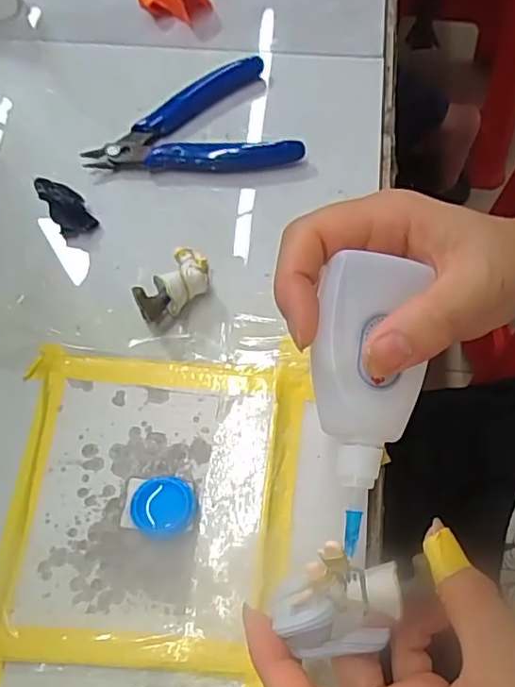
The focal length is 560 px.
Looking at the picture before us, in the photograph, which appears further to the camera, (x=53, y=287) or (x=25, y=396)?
(x=53, y=287)

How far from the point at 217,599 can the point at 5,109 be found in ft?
1.085

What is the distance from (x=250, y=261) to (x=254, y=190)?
0.157ft

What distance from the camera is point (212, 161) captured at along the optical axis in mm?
363

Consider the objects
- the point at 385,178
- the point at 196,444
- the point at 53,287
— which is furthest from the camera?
the point at 385,178

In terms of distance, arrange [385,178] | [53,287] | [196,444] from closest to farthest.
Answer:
[196,444]
[53,287]
[385,178]

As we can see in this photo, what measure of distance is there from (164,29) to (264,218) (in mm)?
166

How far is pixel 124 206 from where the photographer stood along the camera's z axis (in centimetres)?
36.1

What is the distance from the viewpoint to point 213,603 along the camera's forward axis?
0.762 ft

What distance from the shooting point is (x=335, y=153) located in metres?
0.373

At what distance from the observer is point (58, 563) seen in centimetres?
24.7

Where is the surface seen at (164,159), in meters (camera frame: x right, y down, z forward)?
(-0.051, -0.098, 0.367)

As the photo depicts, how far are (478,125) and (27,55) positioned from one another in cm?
106.6

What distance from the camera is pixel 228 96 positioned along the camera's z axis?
396mm

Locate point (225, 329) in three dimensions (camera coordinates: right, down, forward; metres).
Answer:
(-0.015, -0.002, 0.311)

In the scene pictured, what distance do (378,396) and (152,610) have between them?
0.139 m

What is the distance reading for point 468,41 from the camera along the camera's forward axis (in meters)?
1.633

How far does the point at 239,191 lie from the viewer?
14.18 inches

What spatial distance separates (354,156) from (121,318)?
0.174m

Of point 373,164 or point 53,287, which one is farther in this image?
point 373,164

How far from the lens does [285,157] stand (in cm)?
36.1

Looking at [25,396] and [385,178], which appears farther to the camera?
[385,178]

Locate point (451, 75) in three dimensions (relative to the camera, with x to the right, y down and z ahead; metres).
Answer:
(0.535, -0.680, 1.676)
